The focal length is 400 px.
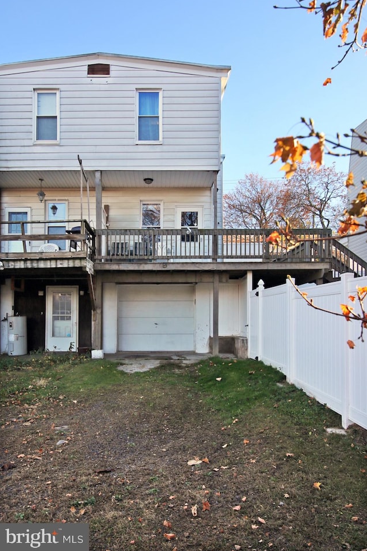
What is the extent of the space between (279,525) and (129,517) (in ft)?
3.50

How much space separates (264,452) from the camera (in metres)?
4.05

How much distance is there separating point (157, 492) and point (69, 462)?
120cm

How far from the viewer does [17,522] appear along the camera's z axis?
9.56 feet

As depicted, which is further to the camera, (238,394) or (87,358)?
(87,358)

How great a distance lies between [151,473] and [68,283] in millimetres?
9344

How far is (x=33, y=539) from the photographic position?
2.77m

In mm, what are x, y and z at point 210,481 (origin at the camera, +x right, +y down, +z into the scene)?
(240, 1797, 3529)

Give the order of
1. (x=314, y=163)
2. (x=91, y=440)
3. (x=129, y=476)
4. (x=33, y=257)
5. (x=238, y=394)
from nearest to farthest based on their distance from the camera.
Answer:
(x=314, y=163), (x=129, y=476), (x=91, y=440), (x=238, y=394), (x=33, y=257)

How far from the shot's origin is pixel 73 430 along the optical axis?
516 cm

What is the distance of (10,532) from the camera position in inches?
111

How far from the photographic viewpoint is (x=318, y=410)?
4872mm

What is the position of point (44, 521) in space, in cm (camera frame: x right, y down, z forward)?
(-101, 177, 293)

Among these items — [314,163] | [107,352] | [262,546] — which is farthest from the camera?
[107,352]

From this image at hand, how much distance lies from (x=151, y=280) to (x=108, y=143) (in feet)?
13.1

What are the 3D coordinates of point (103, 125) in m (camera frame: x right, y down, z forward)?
(-2.24, -4.22, 11.38)

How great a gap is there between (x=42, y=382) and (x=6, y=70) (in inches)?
346

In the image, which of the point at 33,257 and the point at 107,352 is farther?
the point at 107,352

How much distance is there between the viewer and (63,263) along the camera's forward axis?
32.0 ft

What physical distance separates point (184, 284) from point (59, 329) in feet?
13.3

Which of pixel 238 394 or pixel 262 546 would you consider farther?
pixel 238 394

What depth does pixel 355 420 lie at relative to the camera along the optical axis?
4.10 m

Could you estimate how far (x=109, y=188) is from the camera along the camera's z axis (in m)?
12.5
